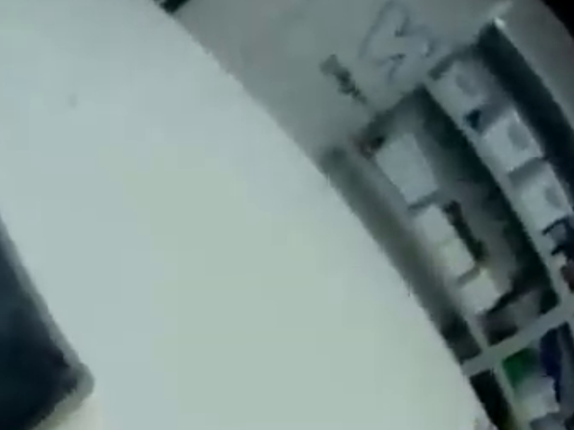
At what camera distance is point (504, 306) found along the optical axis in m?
2.251

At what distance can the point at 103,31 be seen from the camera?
51.3cm

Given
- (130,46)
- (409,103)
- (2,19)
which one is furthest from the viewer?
(409,103)

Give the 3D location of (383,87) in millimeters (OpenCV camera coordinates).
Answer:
(670, -889, 2338)

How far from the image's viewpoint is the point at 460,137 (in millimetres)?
2208

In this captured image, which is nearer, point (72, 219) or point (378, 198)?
point (72, 219)

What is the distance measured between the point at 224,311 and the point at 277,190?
29.8 cm

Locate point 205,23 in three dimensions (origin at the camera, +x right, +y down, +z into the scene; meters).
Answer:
(-0.565, -1.525, 2.498)

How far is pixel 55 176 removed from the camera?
0.253m

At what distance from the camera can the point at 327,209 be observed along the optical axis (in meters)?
0.699

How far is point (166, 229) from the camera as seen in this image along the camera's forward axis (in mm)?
316

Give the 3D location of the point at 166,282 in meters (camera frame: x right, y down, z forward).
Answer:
(-0.096, 0.053, 0.274)

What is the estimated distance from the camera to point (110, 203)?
11.12 inches

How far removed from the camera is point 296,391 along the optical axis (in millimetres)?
304

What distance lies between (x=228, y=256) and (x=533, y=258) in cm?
256.2

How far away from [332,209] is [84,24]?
1.902 feet

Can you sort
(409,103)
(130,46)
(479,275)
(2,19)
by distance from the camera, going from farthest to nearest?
(409,103) > (479,275) > (130,46) > (2,19)

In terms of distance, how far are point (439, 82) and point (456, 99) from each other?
0.419 feet

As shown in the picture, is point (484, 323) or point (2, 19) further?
point (484, 323)

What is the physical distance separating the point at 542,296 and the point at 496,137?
1.362 meters

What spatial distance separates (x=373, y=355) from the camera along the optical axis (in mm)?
467

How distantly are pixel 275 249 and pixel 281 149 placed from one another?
1.102 feet
